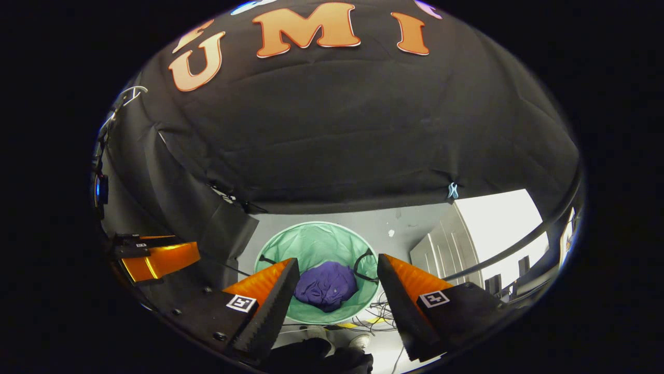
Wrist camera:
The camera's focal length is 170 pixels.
Prompt: Camera distance of the spot at [379, 156]? Answer in cm.
Response: 84.8 cm

Prompt: Looking at this photo, what's the depth of the spot at [255, 114]? Answer in cm.
Response: 57.1 cm

Prompt: Please tell me whether the spot at [229, 262] or the spot at [252, 226] is farther from the camera.
Response: The spot at [252, 226]

Prompt: Say how far the spot at [252, 226] is from the spot at [340, 103]. Answer in cm.
Response: 113.8 cm

Prompt: depth of the spot at [302, 196]
Answer in cm.
Response: 108.6 cm

